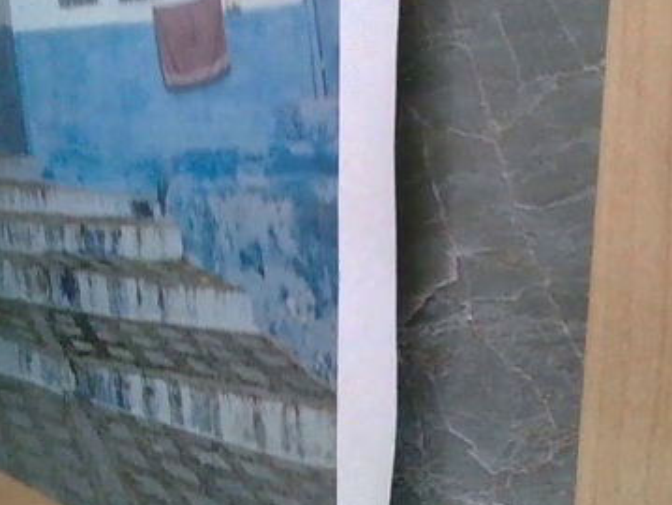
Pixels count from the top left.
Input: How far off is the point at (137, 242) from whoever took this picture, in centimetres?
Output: 18.8 cm
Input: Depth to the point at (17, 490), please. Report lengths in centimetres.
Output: 24.9 cm
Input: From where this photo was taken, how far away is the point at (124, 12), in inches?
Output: 7.0 in
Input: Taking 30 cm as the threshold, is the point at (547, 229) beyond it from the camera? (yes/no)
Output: no
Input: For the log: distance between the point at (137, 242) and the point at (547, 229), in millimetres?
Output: 108 mm
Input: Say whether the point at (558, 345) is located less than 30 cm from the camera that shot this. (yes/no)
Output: yes
